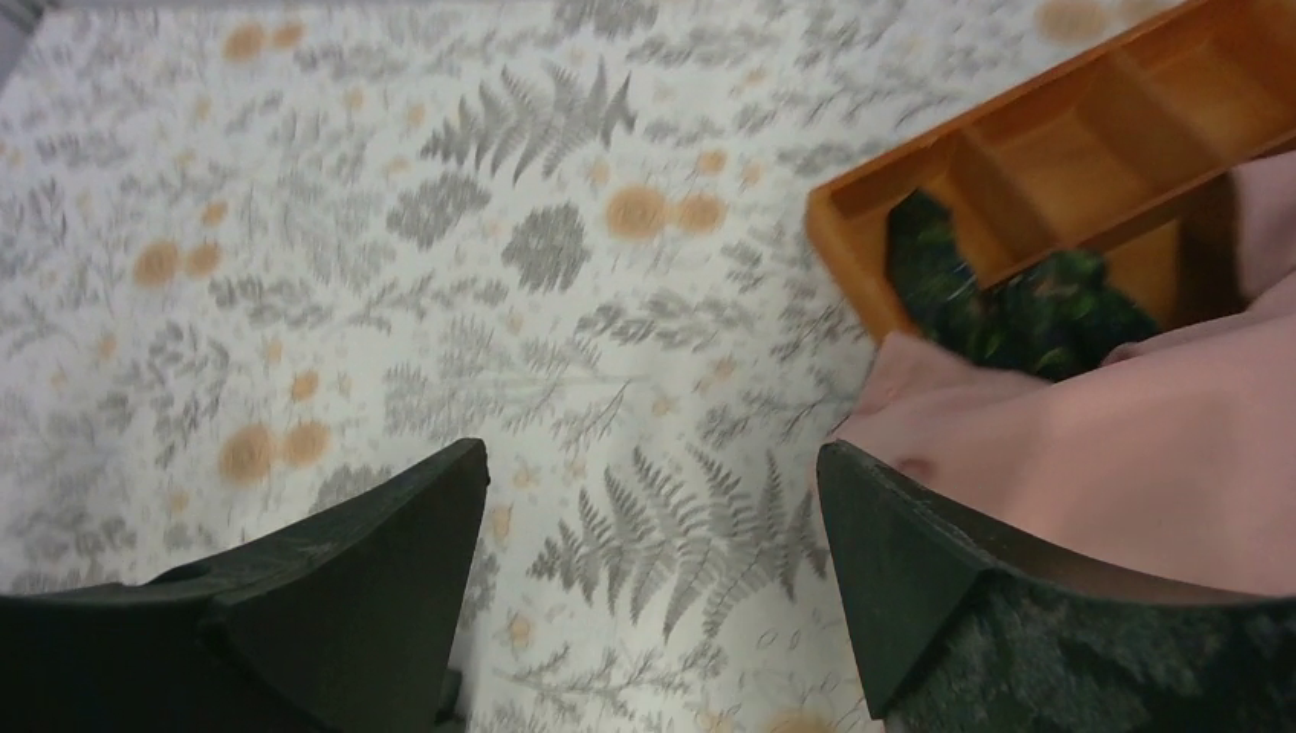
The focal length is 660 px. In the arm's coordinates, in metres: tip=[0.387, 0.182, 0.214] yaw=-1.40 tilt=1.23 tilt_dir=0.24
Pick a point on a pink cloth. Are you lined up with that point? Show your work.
Pink cloth: pixel (1131, 458)
Where the gripper would land if lowered straight down: (734, 544)
Offset right in the image ≈ 0.107 m
Offset up in the image ≈ -0.001 m
Image right, in the arm's axes = (cos(yaw), sin(yaw)) = (cos(-1.40), sin(-1.40)) = (0.170, -0.985)
Image up, in the arm's axes = (-sin(yaw), cos(yaw)) = (0.985, 0.170)
Move = offset right * image right + offset up * image up = 0.107 * (0.170, -0.985) + (-0.001) * (0.985, 0.170) = (0.017, -0.106) m
New position = tip + move = (0.387, 0.182) + (0.017, -0.106) = (0.404, 0.076) m
Length of the move = sqrt(0.017^2 + (-0.106)^2) = 0.107 m
Lined up (within 0.02 m)? 0.107 >= 0.02, so no
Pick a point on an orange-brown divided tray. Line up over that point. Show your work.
Orange-brown divided tray: pixel (1087, 161)
Where the gripper would land if lowered straight down: (734, 544)
Offset right in the image ≈ 0.203 m
Offset up in the image ≈ 0.199 m
Image right, in the arm's axes = (cos(yaw), sin(yaw)) = (cos(-1.40), sin(-1.40)) = (0.170, -0.985)
Image up, in the arm's axes = (-sin(yaw), cos(yaw)) = (0.985, 0.170)
Move = offset right * image right + offset up * image up = 0.203 * (0.170, -0.985) + 0.199 * (0.985, 0.170) = (0.231, -0.166) m
New position = tip + move = (0.387, 0.182) + (0.231, -0.166) = (0.618, 0.016) m
Length of the move = sqrt(0.231^2 + (-0.166)^2) = 0.284 m
Already lined up (within 0.02 m)? 0.284 >= 0.02, so no
